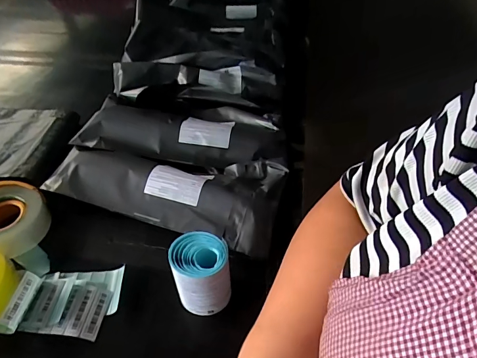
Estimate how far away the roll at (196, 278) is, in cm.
50.4
